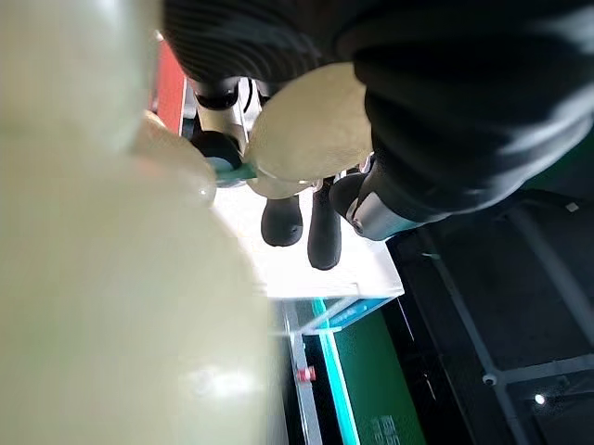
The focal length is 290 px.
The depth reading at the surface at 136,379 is 65 mm.
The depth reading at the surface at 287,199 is 118 mm.
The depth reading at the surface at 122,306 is 65 mm.
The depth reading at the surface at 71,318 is 60 mm.
